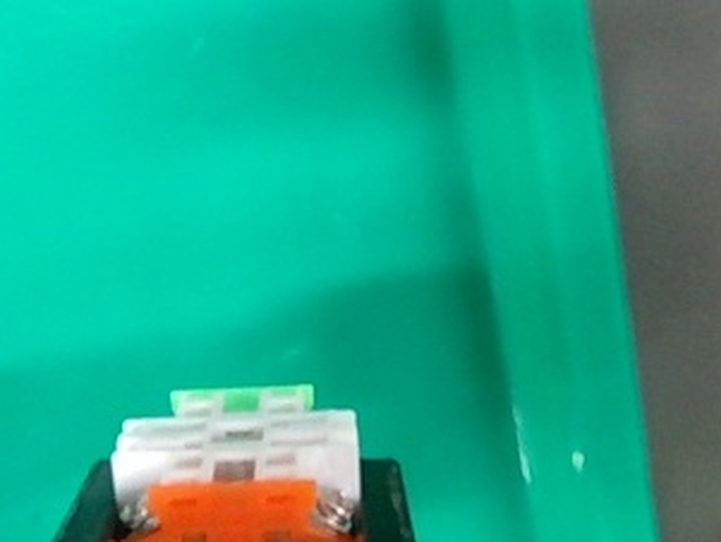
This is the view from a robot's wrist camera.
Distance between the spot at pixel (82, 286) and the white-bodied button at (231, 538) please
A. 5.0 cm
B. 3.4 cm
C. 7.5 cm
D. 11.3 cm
D
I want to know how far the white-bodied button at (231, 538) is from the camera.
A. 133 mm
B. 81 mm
A
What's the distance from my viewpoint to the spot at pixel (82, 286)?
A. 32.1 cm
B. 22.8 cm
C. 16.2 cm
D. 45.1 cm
B
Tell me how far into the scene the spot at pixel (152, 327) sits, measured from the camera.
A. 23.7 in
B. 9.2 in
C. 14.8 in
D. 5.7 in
B
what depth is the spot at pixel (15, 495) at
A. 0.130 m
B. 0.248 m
B
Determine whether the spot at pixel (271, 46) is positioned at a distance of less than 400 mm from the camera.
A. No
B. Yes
B
